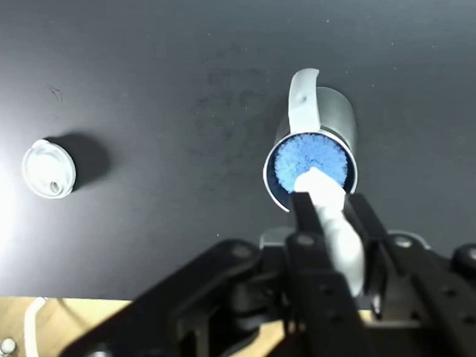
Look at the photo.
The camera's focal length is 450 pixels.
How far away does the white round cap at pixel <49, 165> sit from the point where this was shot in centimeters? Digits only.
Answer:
70.4
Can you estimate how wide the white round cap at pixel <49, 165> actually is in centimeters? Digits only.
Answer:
9.0
